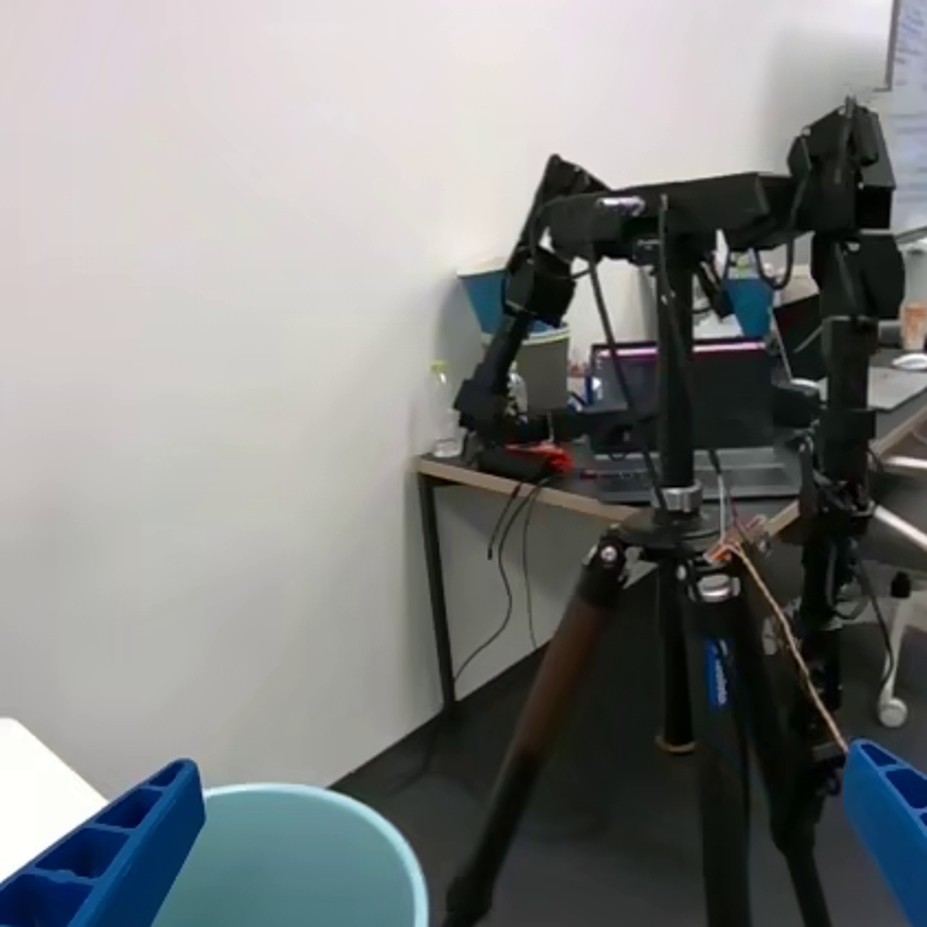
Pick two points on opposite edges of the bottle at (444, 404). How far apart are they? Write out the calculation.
Real size ≈ 20.6 cm
Edge pixels: (444, 361), (444, 455)
Apparent size = 455 - 361 = 94 px
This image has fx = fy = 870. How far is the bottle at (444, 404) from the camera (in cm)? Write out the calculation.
Depth = focal length · real size / apparent size = 870 · 20.6 / 94 = 190.7 cm
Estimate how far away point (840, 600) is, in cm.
70.5
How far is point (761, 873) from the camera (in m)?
1.635
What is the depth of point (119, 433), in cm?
138.1
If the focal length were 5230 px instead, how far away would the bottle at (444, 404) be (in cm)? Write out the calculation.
Depth = focal length · real size / apparent size = 5230 · 20.6 / 94 = 1146.1 cm
